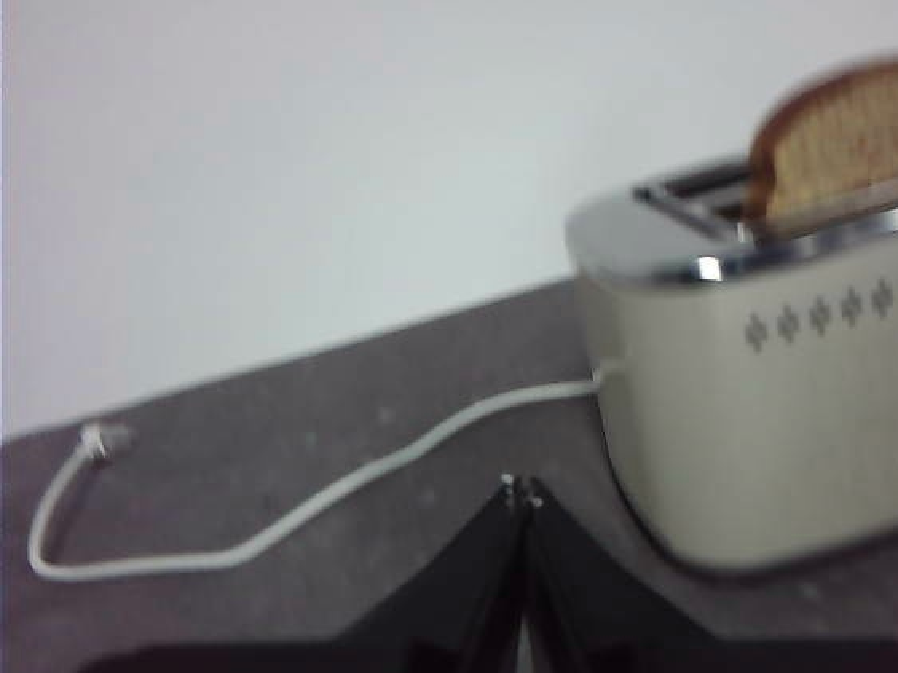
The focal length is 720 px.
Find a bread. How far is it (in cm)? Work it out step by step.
Position in the image: (884, 120)
Endpoints: (836, 75), (870, 182)
Size in the image = √((870 − 836)² + (182 − 75)²) = 112 px
Actual size ≈ 4.6 cm
Depth = focal length × actual size ÷ size in the image = 720 × 4.6 ÷ 112 = 29.6 cm
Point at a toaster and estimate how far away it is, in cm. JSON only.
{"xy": [809, 391], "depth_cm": 30.5}
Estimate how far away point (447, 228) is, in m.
0.80
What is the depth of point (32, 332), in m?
0.76
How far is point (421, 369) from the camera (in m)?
0.71
